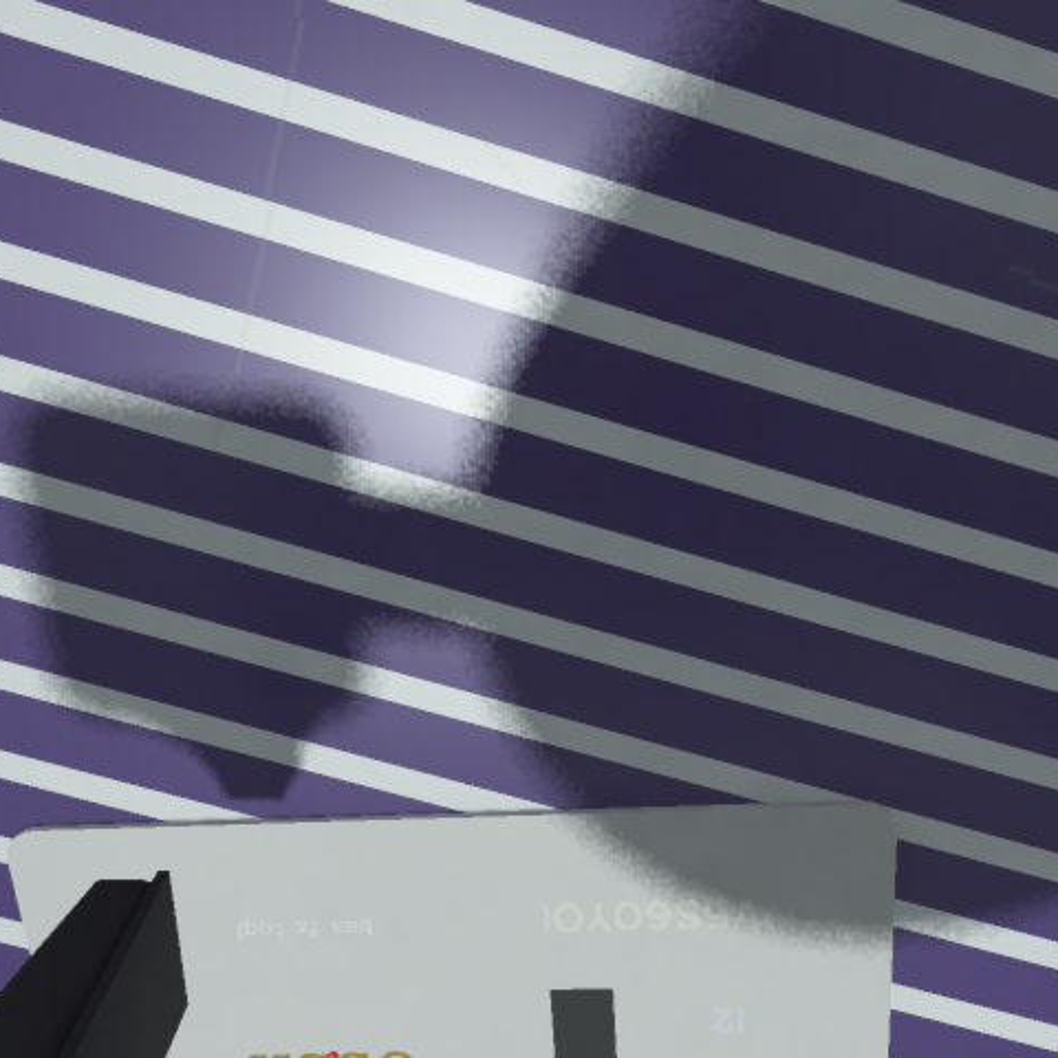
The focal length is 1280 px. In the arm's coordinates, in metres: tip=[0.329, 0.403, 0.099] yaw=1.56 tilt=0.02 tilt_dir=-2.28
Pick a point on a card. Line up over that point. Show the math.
Card: at (510, 929)
Where the gripper would land: (707, 786)
Error right in the picture ≈ -0.019 m
Error up in the picture ≈ -0.016 m
Picture right, in the arm's axes = (cos(yaw), sin(yaw)) = (cos(1.56), sin(1.56)) = (0.011, 1.000)
Picture up, in the arm's axes = (-sin(yaw), cos(yaw)) = (-1.000, 0.011)
Move = error right * picture right + error up * picture up = -0.019 * (0.011, 1.000) + (-0.016) * (-1.000, 0.011) = (0.016, -0.019) m
Goal = tip + move = (0.329, 0.403) + (0.016, -0.019) = (0.345, 0.384) m
Distance to move = sqrt(0.016^2 + (-0.019)^2) = 0.025 m
Lined up before moving (within 0.02 m)? 0.025 >= 0.02, so no
